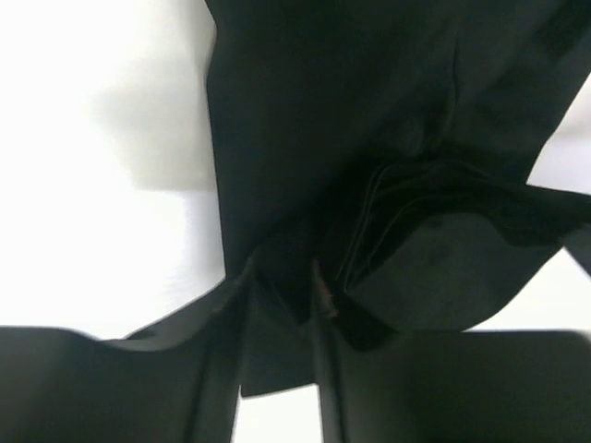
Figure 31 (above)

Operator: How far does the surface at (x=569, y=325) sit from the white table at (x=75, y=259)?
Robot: Around 550 mm.
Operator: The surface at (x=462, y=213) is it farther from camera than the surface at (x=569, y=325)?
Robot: No.
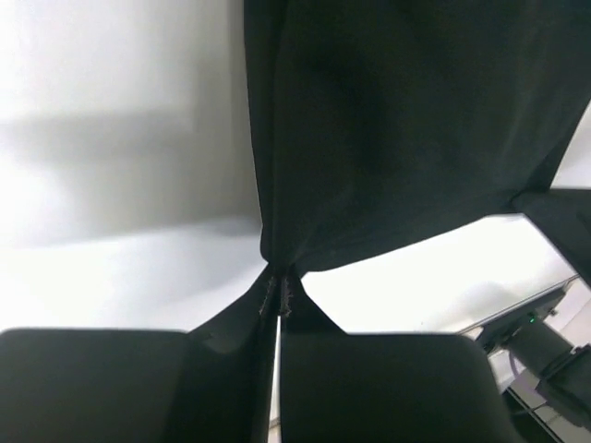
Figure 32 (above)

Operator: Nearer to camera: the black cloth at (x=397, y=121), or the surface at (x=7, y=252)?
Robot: The surface at (x=7, y=252).
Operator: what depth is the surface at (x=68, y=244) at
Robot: Around 132 mm.
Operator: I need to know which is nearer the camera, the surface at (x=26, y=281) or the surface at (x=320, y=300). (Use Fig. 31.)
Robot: The surface at (x=320, y=300).
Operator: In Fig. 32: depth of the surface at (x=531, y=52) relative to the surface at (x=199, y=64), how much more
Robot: Around 65 mm.
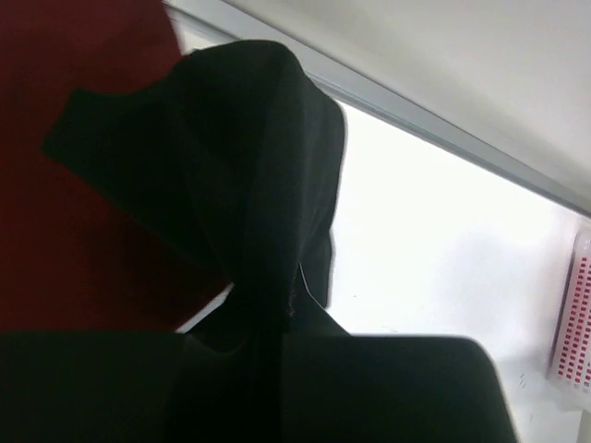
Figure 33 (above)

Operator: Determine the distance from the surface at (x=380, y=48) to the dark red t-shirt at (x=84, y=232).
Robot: Around 272 mm.
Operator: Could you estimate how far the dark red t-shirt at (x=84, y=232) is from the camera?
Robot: Around 177 mm.
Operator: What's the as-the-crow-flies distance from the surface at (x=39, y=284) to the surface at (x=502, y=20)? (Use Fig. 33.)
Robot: Around 334 mm.
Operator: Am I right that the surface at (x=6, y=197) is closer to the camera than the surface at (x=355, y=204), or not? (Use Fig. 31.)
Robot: Yes.
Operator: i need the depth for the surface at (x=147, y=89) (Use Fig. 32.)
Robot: Around 114 mm.
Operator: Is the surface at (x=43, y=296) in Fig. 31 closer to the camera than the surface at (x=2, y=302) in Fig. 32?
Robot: No.
